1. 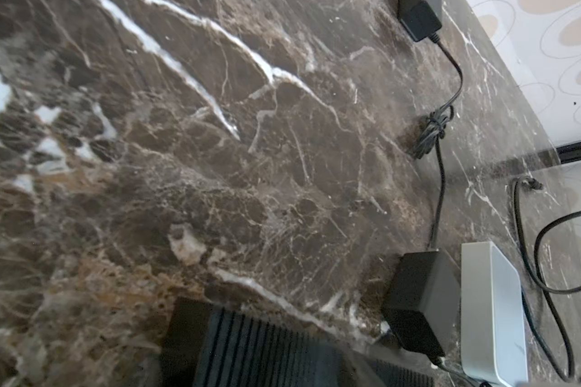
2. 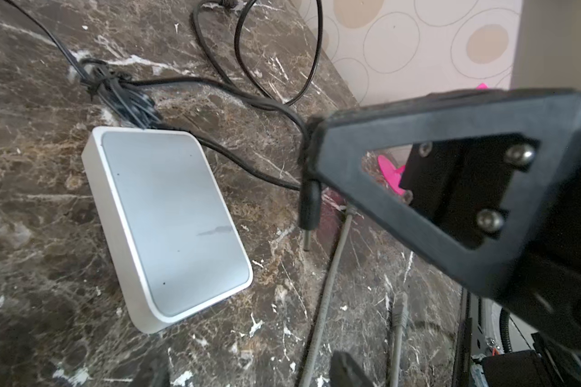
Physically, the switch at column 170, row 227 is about 4 inches in length.
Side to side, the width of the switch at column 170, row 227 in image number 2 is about 3 inches.
